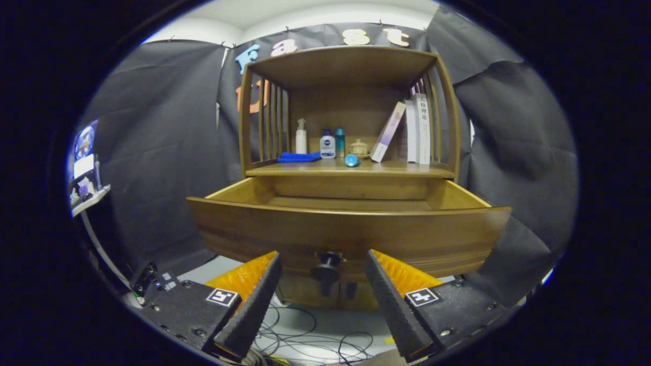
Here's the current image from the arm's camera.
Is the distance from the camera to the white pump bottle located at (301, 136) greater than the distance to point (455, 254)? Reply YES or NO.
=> YES
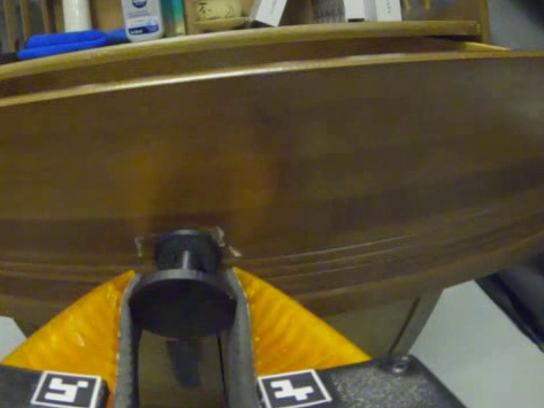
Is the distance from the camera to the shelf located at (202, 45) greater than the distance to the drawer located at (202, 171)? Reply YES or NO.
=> YES
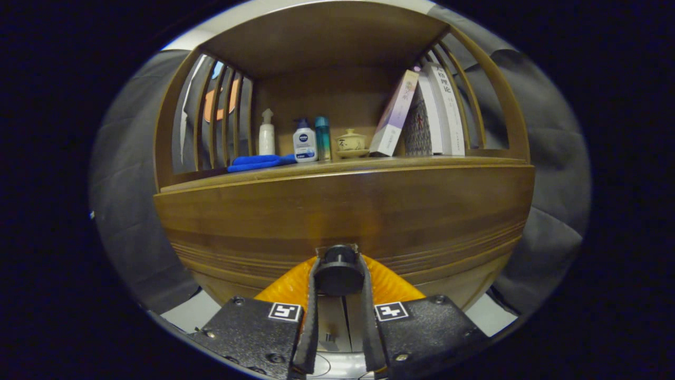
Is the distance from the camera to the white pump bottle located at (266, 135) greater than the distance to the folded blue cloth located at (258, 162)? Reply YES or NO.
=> YES
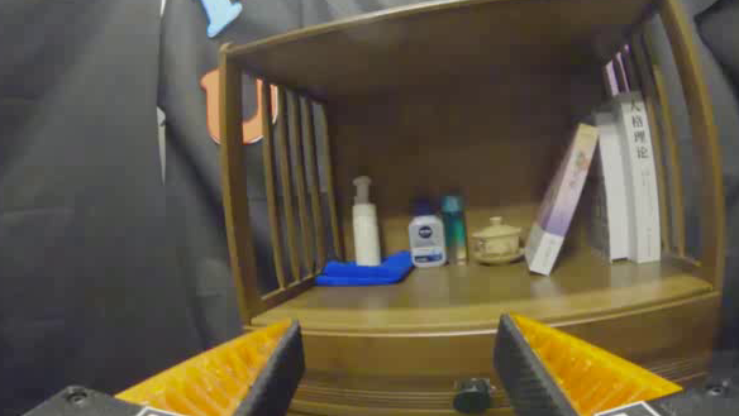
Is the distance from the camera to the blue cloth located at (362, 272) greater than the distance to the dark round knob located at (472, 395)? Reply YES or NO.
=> YES
